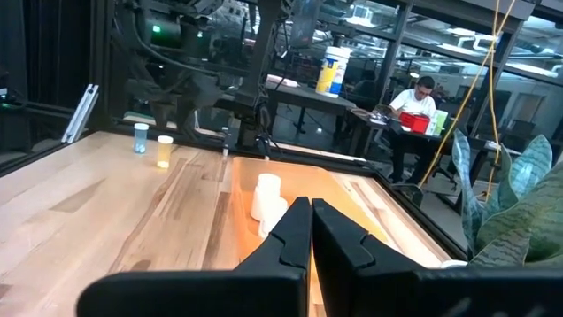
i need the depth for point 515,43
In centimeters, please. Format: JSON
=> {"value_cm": 338.0}
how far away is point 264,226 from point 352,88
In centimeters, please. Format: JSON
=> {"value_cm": 337.7}
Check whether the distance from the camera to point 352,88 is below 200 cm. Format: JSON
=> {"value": false}
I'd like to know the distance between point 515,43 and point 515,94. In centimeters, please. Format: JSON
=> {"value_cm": 60.7}
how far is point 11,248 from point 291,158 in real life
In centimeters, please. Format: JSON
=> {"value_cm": 58.2}
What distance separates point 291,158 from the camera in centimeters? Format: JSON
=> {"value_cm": 78.7}
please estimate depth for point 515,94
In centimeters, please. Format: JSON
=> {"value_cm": 352.3}
